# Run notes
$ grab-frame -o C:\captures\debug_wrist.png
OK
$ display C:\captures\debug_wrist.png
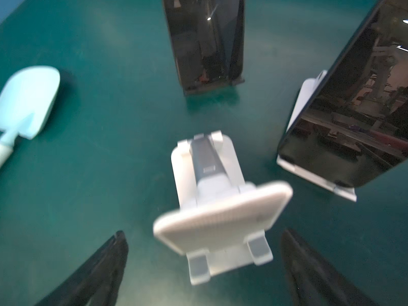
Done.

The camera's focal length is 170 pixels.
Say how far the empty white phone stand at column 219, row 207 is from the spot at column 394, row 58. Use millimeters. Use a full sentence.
Measured in 3D, the distance from the empty white phone stand at column 219, row 207 to the spot at column 394, row 58 is 115 mm.
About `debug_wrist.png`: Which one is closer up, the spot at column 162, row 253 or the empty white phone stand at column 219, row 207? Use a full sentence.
From the camera's viewpoint, the closer of the spot at column 162, row 253 and the empty white phone stand at column 219, row 207 is the empty white phone stand at column 219, row 207.
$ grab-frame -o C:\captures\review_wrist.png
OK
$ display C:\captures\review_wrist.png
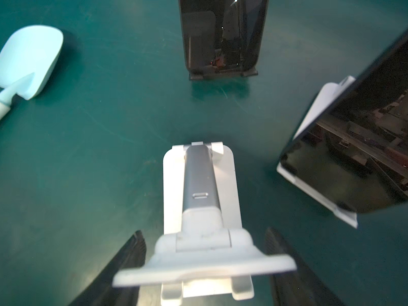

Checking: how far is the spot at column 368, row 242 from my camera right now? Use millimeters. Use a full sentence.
Measured from the camera, the spot at column 368, row 242 is 153 mm away.
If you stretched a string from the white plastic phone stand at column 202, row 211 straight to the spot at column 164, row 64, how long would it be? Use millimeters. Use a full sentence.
The distance from the white plastic phone stand at column 202, row 211 to the spot at column 164, row 64 is 172 mm.
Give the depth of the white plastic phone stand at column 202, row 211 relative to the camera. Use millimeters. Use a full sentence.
Seen from the camera, the white plastic phone stand at column 202, row 211 lies at a depth of 91 mm.
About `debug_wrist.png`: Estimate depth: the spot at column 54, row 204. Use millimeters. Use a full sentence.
The z-distance from the camera to the spot at column 54, row 204 is 175 mm.
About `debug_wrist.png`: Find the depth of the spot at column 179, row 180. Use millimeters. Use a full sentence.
Measured from the camera, the spot at column 179, row 180 is 161 mm away.
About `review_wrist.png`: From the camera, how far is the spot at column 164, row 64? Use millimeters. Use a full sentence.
The range from the camera to the spot at column 164, row 64 is 197 mm.
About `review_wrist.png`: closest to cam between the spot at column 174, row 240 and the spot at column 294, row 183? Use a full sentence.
Of the spot at column 174, row 240 and the spot at column 294, row 183, the camera is closer to the spot at column 174, row 240.
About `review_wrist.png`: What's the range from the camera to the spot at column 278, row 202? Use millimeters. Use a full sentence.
Along the camera's viewing axis, the spot at column 278, row 202 is 161 mm out.
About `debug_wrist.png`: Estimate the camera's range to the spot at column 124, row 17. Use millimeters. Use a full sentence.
The z-distance from the camera to the spot at column 124, row 17 is 255 mm.
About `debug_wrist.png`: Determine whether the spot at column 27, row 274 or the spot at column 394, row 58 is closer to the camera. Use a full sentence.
Looking at the spot at column 27, row 274 and the spot at column 394, row 58, what sits nearer the lens is the spot at column 394, row 58.
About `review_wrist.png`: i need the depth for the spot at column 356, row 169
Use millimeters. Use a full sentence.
Seen from the camera, the spot at column 356, row 169 lies at a depth of 116 mm.
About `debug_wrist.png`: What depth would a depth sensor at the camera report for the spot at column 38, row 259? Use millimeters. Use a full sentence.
Along the camera's viewing axis, the spot at column 38, row 259 is 161 mm out.
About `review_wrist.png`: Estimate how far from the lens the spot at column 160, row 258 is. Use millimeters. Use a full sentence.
In camera coordinates, the spot at column 160, row 258 has a depth of 73 mm.
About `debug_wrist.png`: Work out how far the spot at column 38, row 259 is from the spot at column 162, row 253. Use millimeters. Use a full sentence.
Measured in 3D, the distance from the spot at column 38, row 259 to the spot at column 162, row 253 is 116 mm.
